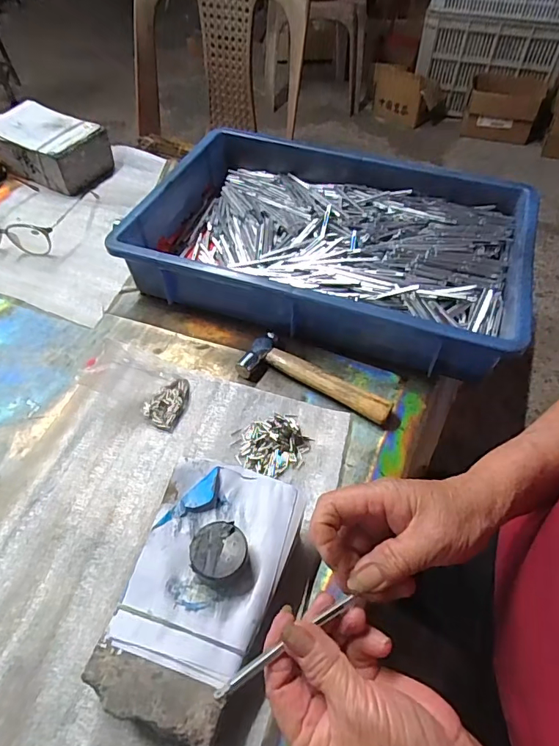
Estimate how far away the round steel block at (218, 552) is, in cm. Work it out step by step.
Edges: (218, 521), (218, 591)
Physical size: about 4.8 cm
Apparent size = 591 - 521 = 70 px
Focal length: about 470 px
Depth = focal length * physical size / apparent size = 470 * 4.8 / 70 = 32.2 cm
